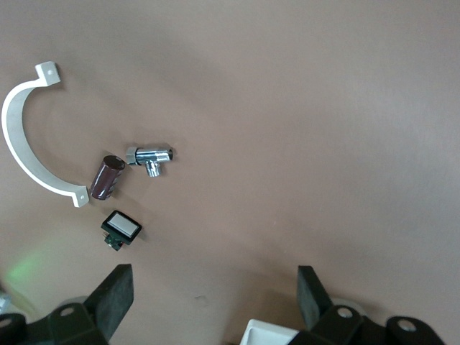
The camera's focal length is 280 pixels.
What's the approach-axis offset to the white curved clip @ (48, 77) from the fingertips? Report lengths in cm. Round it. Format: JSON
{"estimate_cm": 19}
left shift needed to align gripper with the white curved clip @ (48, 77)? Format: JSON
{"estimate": true}
